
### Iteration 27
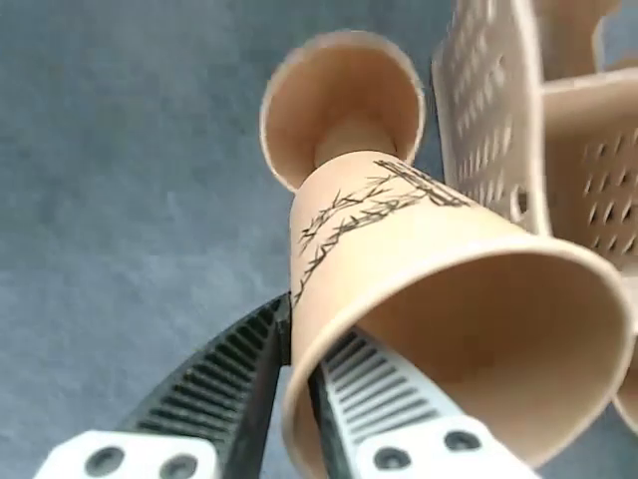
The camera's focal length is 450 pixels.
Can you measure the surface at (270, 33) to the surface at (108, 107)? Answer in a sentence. The straight-line distance between the surface at (270, 33) and the surface at (108, 107) is 12.0 cm.
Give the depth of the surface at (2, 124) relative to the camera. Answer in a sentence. From the viewpoint of this photo, the surface at (2, 124) is 31.4 cm away.
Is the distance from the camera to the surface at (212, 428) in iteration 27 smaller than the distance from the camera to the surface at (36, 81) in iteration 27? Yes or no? yes
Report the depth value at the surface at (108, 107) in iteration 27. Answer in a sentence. The camera's distance to the surface at (108, 107) in iteration 27 comes out to 30.4 cm.

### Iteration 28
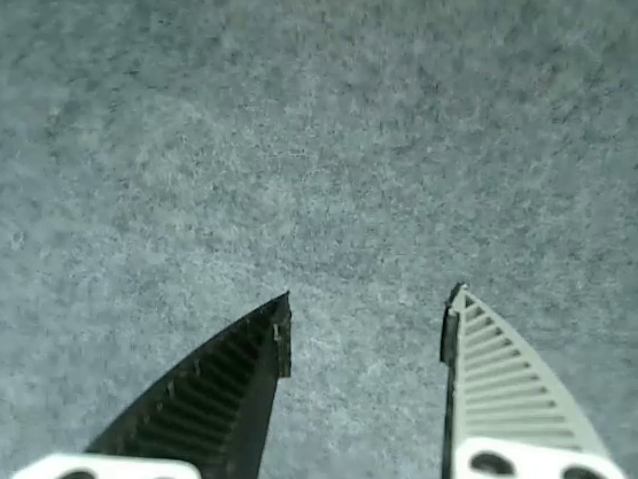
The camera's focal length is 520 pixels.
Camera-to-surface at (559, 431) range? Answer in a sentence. From the viewpoint of this photo, the surface at (559, 431) is 8.3 cm away.
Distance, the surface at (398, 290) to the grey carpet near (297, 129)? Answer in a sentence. Taking depth into account, the surface at (398, 290) and the grey carpet near (297, 129) are 7.3 cm apart.
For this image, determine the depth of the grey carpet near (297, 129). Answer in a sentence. The grey carpet near (297, 129) has a depth from the camera of 19.7 cm.

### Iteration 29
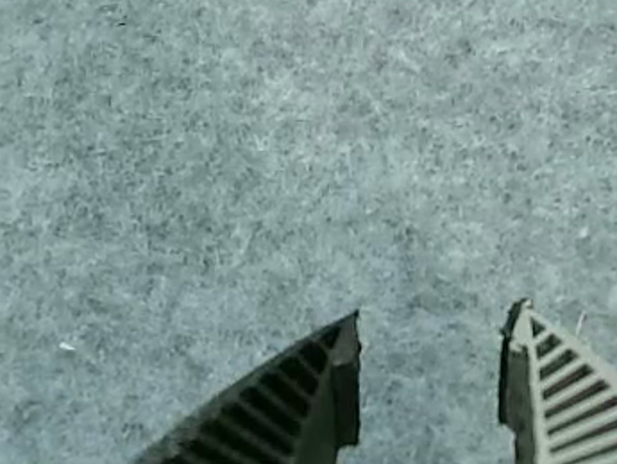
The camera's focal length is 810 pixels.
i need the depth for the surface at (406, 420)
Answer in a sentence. The depth of the surface at (406, 420) is 14.3 cm.
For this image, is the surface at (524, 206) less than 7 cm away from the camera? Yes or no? no
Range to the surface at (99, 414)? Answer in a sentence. In camera coordinates, the surface at (99, 414) has a depth of 16.1 cm.
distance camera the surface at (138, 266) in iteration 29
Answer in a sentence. The surface at (138, 266) in iteration 29 has a depth from the camera of 16.8 cm.
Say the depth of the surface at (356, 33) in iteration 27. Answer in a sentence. The surface at (356, 33) in iteration 27 sits 28.1 cm from the camera.
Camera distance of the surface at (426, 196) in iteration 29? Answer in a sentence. Along the camera's viewing axis, the surface at (426, 196) in iteration 29 is 15.4 cm out.
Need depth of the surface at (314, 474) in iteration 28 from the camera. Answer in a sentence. Measured from the camera, the surface at (314, 474) in iteration 28 is 21.6 cm away.
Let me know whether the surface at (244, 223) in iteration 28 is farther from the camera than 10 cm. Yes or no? yes
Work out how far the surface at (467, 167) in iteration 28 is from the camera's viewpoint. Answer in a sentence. The surface at (467, 167) in iteration 28 is at a depth of 19.5 cm.
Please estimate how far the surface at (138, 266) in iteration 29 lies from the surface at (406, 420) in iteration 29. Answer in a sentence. The Euclidean distance from the surface at (138, 266) in iteration 29 to the surface at (406, 420) in iteration 29 measures 6.3 cm.
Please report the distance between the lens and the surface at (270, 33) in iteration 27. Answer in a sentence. The surface at (270, 33) in iteration 27 is at a depth of 28.8 cm.
